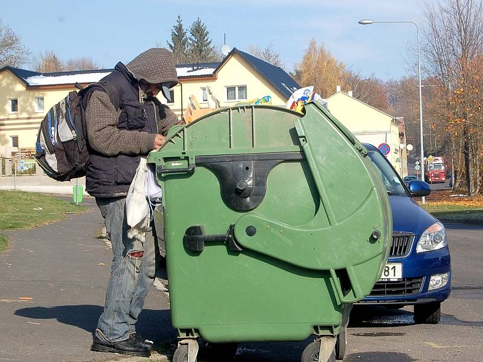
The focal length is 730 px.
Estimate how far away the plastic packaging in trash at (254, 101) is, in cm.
518.0
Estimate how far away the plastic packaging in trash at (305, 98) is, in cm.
573.8
